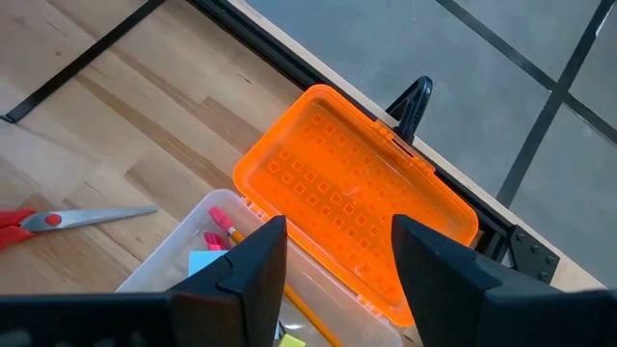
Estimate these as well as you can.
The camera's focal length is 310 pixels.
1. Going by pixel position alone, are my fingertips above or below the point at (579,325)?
above
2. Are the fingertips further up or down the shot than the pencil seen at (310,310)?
up
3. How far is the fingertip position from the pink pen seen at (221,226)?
209 millimetres
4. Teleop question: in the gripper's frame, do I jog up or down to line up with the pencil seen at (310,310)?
down
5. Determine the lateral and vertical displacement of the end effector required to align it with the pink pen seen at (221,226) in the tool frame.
left by 99 millimetres, then down by 92 millimetres
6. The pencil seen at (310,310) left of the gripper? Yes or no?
yes
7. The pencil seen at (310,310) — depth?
295 millimetres
